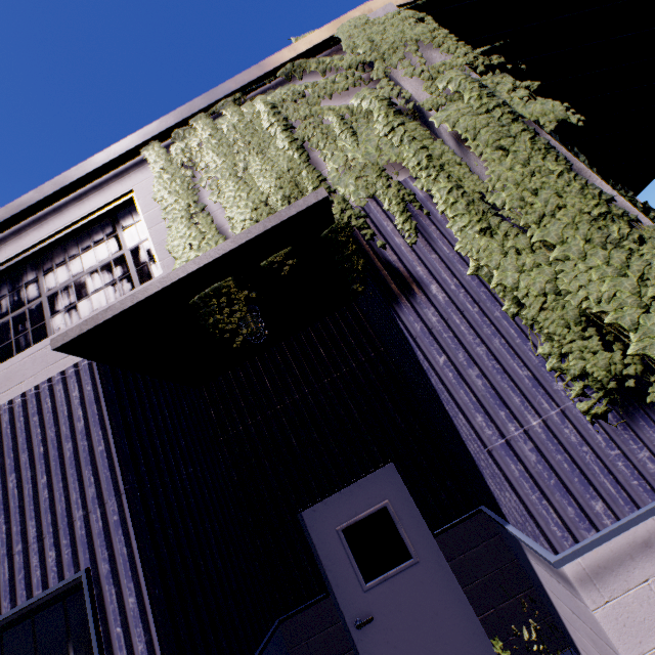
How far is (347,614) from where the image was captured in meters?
4.20

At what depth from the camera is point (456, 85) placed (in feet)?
11.5

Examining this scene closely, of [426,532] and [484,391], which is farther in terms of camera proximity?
[426,532]

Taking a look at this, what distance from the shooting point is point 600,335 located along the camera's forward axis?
272 centimetres

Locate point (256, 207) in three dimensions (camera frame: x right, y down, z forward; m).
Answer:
(-0.79, -1.34, 3.65)

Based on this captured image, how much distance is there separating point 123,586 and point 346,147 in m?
4.82

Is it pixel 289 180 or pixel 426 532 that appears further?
pixel 426 532

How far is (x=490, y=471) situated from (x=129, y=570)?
3.21 meters

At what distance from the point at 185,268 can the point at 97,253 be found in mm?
2067

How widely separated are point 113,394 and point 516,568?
16.6ft

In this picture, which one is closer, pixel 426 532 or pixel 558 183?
pixel 558 183

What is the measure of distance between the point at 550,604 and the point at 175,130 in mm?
7201

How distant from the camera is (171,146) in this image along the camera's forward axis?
4.40 m

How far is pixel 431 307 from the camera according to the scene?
10.1 ft

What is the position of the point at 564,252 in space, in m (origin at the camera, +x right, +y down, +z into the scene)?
(1.97, -0.62, 2.72)

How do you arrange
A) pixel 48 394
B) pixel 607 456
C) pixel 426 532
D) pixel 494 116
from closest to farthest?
pixel 607 456 → pixel 494 116 → pixel 48 394 → pixel 426 532

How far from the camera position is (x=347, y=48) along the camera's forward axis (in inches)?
163

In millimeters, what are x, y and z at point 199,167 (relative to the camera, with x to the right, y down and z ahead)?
(-1648, -2056, 4203)

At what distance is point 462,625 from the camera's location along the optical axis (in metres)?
3.96

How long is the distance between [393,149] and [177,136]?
295cm

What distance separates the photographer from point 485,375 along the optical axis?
2.79 m

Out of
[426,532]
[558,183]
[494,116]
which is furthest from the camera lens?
[426,532]

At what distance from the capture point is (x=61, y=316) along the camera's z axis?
405cm
